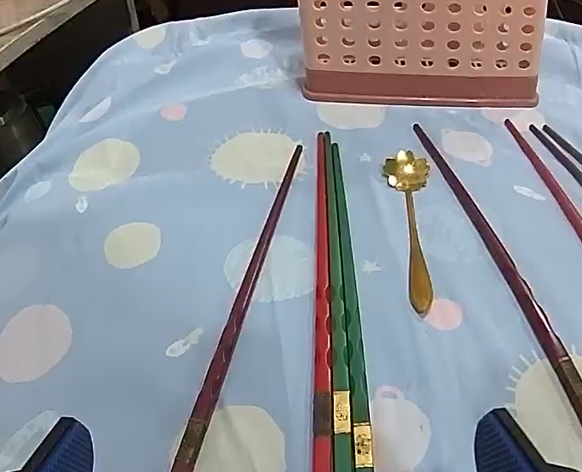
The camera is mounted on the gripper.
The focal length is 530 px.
Prompt: Looking at this photo, what's the depth of the pink caddy at (418,9)? Give it in inches.
Response: 13.1 inches

Prompt: Identify the one closer to the camera: the point at (4,94) or the gold spoon at (410,227).
Response: the gold spoon at (410,227)

Prompt: The gold spoon at (410,227) and the pink caddy at (418,9): distance? Give it in inches.
Response: 6.4 inches

Prompt: Does the camera see the point at (104,412) at a greater distance than the point at (133,224)? Yes or no?
Response: no

Prompt: How far is the point at (133,224) to the point at (393,18)? Give it in inches.
Response: 8.7 inches

